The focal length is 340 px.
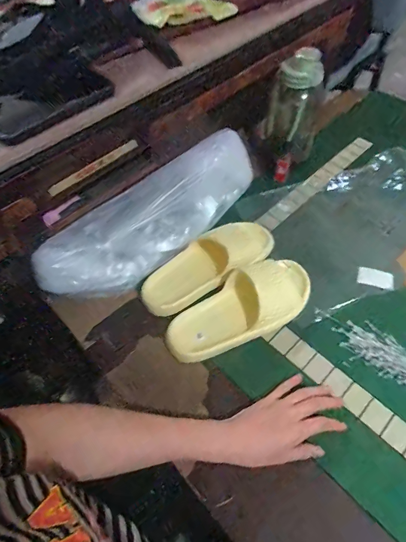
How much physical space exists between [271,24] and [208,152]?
0.27m

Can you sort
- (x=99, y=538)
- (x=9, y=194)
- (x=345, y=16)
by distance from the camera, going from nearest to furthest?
(x=99, y=538) → (x=9, y=194) → (x=345, y=16)

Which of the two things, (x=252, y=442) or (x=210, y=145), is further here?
(x=210, y=145)

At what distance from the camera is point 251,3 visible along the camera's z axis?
61.1cm

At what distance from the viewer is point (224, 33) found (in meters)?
0.60

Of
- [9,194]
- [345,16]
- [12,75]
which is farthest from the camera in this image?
[345,16]

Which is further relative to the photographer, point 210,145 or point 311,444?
point 210,145

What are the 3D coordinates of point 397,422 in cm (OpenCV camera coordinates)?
(25.9, 20.2, 45.7)

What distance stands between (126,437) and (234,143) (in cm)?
50.4

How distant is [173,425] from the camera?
42.1cm

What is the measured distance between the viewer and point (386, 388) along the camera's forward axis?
1.582 feet

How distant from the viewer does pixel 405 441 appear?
0.44m

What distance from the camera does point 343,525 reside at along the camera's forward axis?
39.6 cm

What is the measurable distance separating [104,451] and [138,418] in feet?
0.17

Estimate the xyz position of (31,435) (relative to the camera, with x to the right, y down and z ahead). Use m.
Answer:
(-0.179, 0.172, 0.358)

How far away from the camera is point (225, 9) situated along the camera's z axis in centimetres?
59.6

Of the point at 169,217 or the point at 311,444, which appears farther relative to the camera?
the point at 169,217

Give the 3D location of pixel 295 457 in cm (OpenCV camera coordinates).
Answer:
(11.4, 22.9, 42.2)

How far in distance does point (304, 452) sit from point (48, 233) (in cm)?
45.2

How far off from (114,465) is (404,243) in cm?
60.5

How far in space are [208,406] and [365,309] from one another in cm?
29.0

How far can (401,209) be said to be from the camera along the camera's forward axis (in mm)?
681

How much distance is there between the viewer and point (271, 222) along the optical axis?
67.0 centimetres
